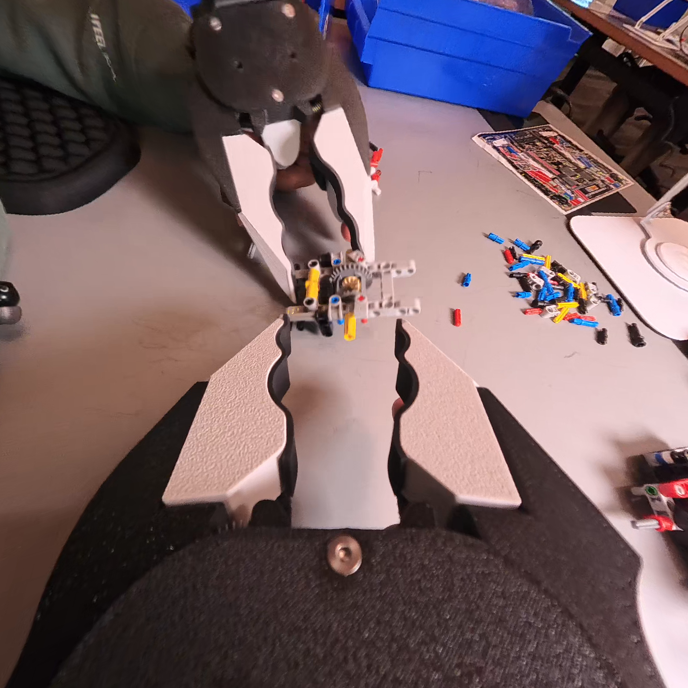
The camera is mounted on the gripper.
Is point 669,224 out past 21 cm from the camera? Yes
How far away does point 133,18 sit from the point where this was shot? 21.2 cm
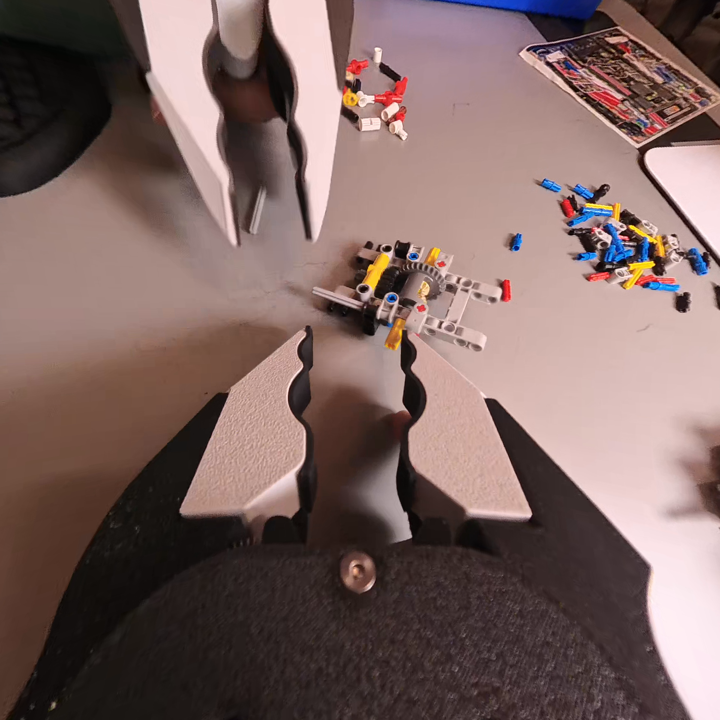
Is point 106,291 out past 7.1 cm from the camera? Yes
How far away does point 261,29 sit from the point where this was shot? 14.4 cm
